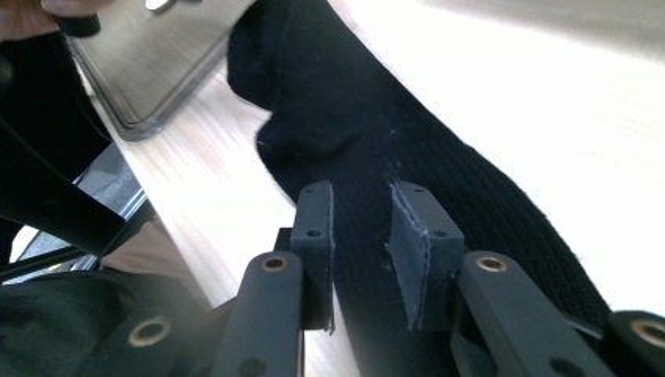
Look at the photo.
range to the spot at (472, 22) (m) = 0.154
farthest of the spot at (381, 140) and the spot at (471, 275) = spot at (381, 140)
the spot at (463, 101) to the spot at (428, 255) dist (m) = 0.091
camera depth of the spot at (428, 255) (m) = 0.071
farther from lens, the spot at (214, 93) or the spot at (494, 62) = spot at (214, 93)
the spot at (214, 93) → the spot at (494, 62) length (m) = 0.164
